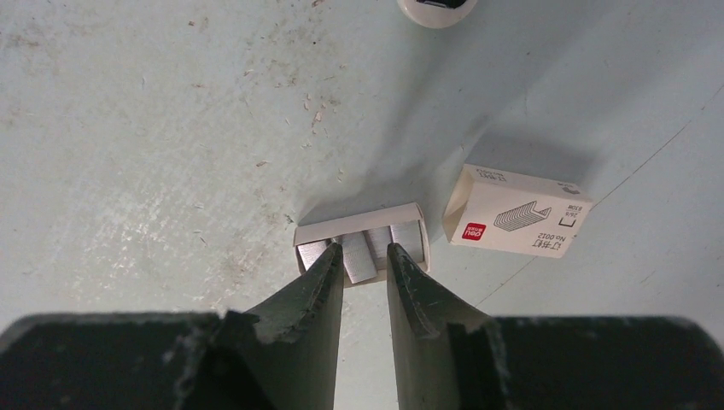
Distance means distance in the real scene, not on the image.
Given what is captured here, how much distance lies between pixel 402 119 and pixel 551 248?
0.285ft

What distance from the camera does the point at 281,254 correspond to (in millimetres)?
170

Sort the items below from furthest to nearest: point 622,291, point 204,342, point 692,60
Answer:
point 622,291 > point 692,60 > point 204,342

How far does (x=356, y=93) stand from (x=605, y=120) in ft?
0.340

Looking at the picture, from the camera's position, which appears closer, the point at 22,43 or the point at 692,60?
the point at 22,43

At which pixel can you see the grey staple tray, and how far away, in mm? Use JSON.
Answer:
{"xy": [359, 218], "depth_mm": 159}

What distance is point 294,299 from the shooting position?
8.8 cm

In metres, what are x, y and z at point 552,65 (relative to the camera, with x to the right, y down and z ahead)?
(0.070, -0.052, 0.136)

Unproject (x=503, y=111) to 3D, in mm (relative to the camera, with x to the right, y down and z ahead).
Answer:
(54, -37, 144)

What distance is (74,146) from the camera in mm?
136

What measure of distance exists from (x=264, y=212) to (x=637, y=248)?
0.621 ft

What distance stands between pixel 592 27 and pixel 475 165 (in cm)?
6.4

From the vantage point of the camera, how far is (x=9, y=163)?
0.137 m

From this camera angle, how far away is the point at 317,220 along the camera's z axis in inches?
6.39

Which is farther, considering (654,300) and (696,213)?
(654,300)

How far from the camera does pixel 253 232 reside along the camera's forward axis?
16.3cm

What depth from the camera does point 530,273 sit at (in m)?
0.191

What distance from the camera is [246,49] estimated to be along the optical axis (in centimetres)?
12.4
